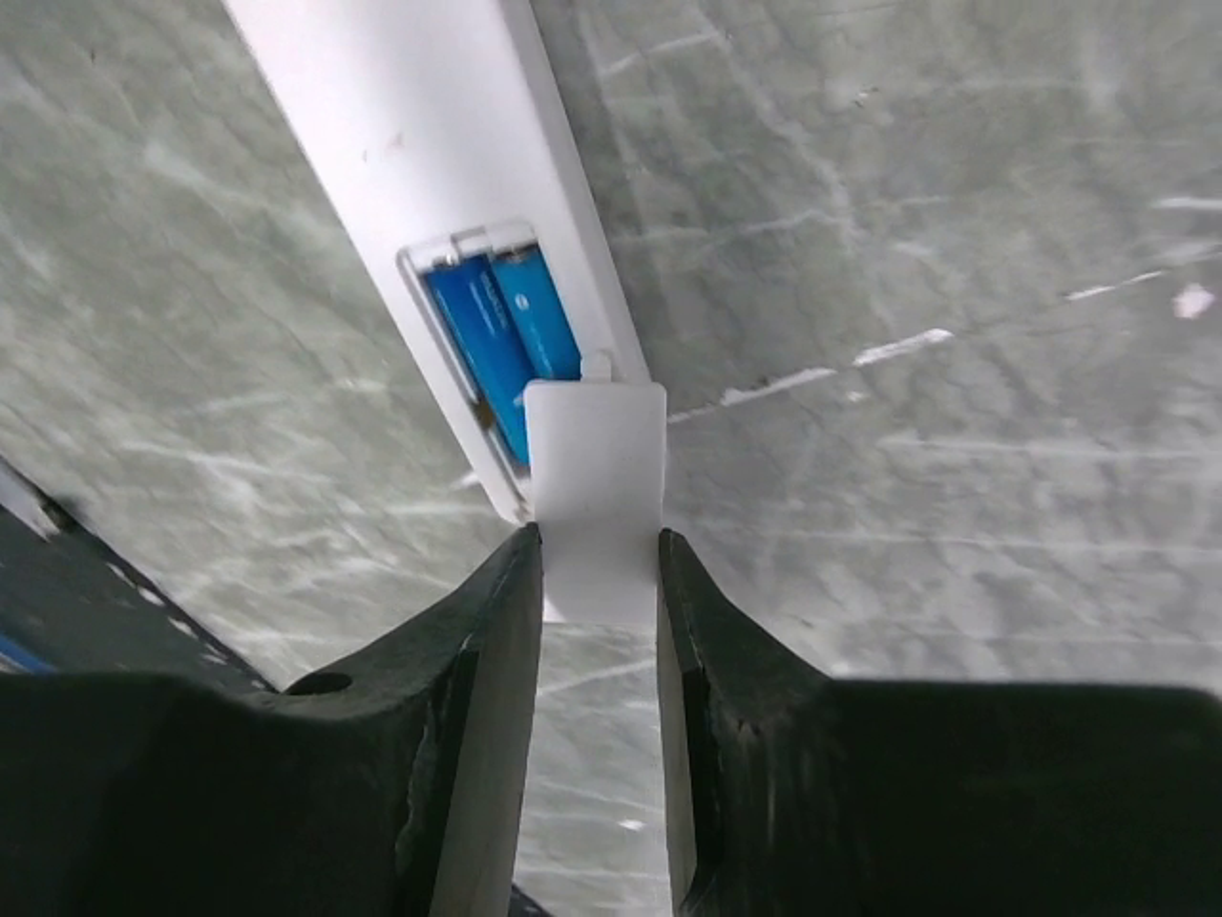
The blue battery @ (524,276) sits 4.7 inches from the camera.
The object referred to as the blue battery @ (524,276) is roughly 0.9 inches long.
